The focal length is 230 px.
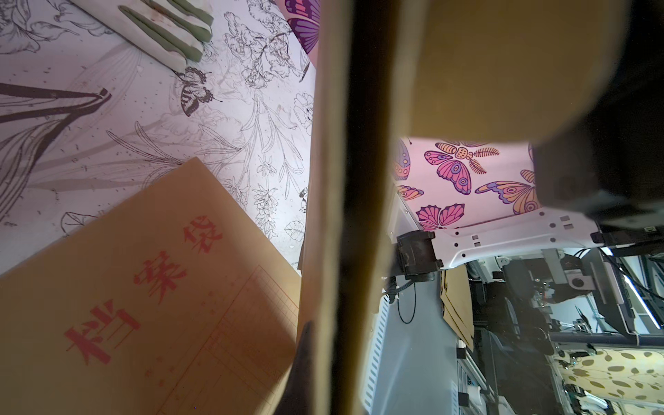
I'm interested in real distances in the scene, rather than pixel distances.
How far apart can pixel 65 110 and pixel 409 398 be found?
2.274ft

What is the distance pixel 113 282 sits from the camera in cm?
21.2

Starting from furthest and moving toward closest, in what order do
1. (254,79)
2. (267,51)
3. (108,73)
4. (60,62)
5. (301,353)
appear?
1. (267,51)
2. (254,79)
3. (108,73)
4. (60,62)
5. (301,353)

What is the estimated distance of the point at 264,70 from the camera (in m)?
0.457

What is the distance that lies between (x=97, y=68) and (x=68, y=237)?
0.572ft

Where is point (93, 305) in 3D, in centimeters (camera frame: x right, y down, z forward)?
(-19.5, 8.2, 19.9)

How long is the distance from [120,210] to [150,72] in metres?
0.172

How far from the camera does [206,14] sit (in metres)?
0.369

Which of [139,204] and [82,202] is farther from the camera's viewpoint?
[139,204]

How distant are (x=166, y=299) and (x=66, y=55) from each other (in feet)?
0.830

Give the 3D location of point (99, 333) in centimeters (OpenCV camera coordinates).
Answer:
(-18.7, 10.3, 19.7)

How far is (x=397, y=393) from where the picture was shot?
47.0cm

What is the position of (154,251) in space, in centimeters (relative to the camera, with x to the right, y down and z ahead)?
(-17.3, 4.6, 24.1)

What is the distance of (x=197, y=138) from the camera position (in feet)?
1.030

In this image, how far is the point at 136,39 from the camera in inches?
11.17

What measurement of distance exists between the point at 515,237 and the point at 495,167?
340mm

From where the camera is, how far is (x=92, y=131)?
234mm

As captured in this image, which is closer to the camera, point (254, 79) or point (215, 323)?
point (215, 323)

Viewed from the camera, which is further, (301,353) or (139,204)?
(139,204)

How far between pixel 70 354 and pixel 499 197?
2.786 ft

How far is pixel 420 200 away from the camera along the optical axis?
75.5 centimetres

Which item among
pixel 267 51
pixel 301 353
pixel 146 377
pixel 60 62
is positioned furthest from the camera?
pixel 267 51

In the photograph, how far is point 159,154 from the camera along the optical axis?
27.4 cm
